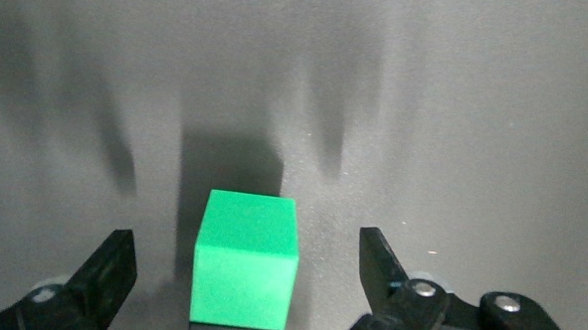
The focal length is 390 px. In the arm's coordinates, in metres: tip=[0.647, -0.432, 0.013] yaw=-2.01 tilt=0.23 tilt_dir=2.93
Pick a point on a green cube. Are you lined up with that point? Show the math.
Green cube: pixel (246, 248)
Spot straight below the gripper: (248, 254)
Gap right in the image ≈ 0.000 m
Gap up in the image ≈ 0.021 m
Image right, in the arm's axes = (cos(yaw), sin(yaw)) = (cos(-2.01), sin(-2.01)) = (-0.425, -0.905)
Image up, in the arm's axes = (-sin(yaw), cos(yaw)) = (0.905, -0.425)
Move = gap right * image right + gap up * image up = 0.000 * (-0.425, -0.905) + 0.021 * (0.905, -0.425) = (0.019, -0.009) m
Target = tip + move = (0.647, -0.432) + (0.019, -0.009) = (0.666, -0.441) m
Distance to move = sqrt(0.019^2 + (-0.009)^2) = 0.021 m
Lined up (within 0.02 m)? 0.021 >= 0.02, so no
